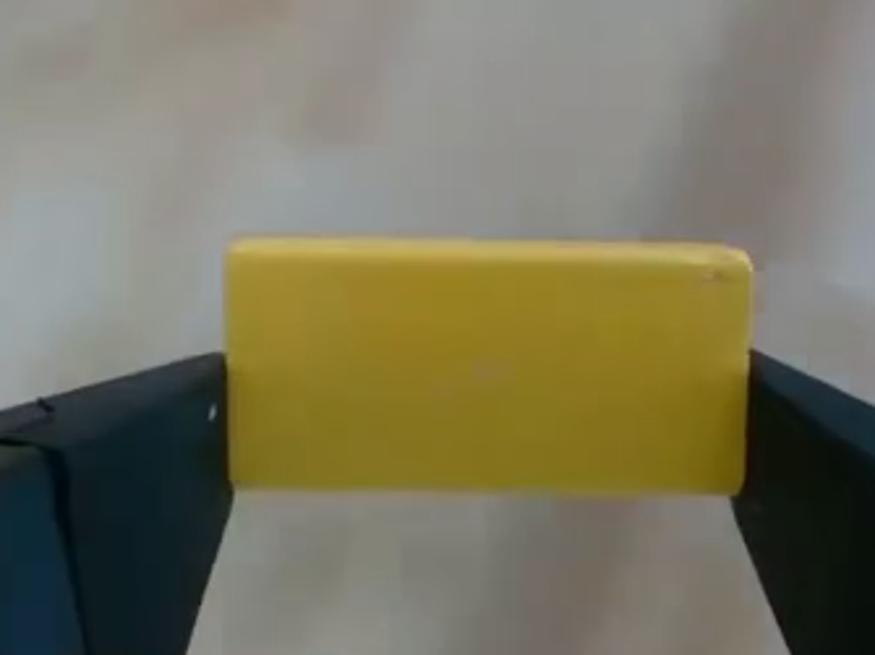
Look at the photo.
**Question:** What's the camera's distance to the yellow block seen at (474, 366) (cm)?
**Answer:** Roughly 9.3 cm.

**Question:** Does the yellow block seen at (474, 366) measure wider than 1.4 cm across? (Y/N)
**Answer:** Y.

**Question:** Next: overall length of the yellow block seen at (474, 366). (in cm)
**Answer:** Roughly 5.8 cm.

